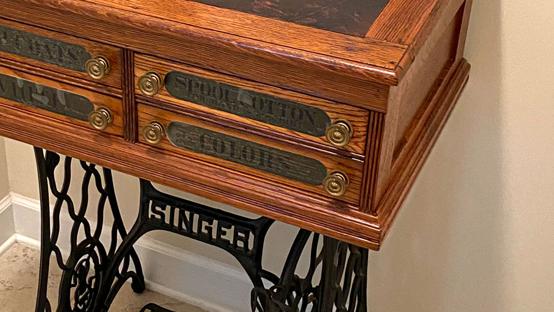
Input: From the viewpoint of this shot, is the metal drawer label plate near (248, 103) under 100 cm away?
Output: Nope
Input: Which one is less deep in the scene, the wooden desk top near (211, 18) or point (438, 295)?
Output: The wooden desk top near (211, 18)
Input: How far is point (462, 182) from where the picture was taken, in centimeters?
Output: 211.4 cm
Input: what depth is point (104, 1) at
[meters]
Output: 1.703 m
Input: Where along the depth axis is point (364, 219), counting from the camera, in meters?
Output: 1.688 m
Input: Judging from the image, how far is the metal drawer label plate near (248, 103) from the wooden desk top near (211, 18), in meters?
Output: 0.113 m
